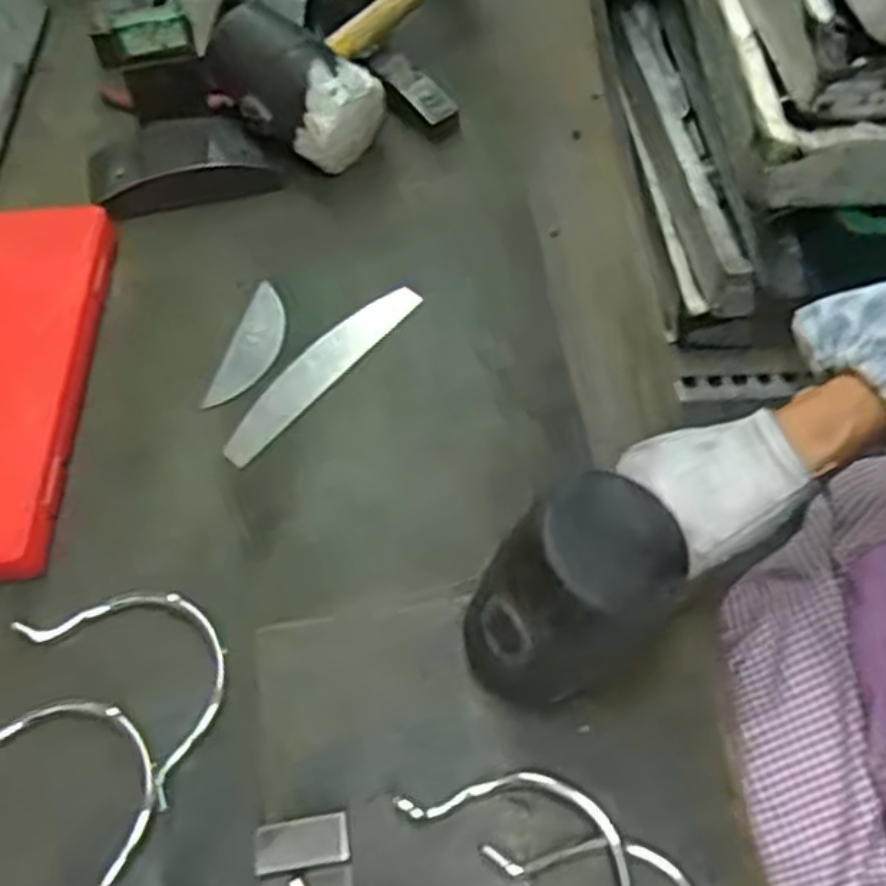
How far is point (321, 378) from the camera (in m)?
0.565
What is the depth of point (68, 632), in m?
0.459
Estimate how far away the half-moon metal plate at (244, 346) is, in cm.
57.6
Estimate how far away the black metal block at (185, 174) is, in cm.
64.7
